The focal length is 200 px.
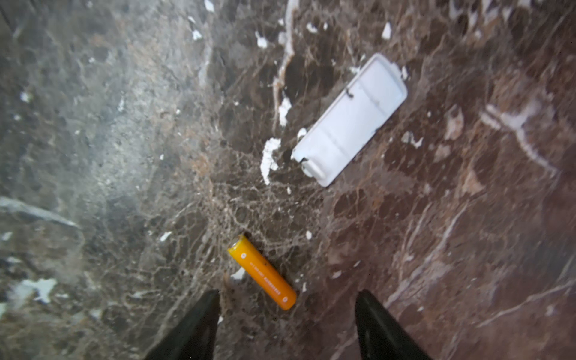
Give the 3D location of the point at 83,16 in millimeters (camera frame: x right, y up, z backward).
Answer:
(-77, 61, -78)

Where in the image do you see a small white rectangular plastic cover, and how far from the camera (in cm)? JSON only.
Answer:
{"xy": [350, 120], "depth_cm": 9.8}

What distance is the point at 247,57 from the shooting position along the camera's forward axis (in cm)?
8.9

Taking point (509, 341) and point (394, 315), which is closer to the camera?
point (394, 315)

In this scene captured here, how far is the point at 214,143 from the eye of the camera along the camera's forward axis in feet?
0.305

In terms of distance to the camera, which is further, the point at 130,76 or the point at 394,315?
the point at 394,315

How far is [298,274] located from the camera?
11.2cm

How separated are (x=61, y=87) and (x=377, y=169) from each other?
5.67 inches

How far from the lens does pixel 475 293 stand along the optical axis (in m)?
0.135

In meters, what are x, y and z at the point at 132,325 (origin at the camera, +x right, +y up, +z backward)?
(-0.078, -0.066, -0.102)

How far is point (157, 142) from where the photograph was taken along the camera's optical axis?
8.9cm

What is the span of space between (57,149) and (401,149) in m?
0.159

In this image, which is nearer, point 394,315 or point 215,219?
point 215,219

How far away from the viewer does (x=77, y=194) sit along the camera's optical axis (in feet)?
0.289

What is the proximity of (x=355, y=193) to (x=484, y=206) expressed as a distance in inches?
3.40

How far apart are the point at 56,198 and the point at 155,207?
0.129 ft

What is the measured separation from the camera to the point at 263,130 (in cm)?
9.5

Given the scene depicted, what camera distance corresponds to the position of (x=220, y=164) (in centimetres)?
9.5

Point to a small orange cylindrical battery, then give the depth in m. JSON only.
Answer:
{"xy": [261, 271], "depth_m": 0.099}
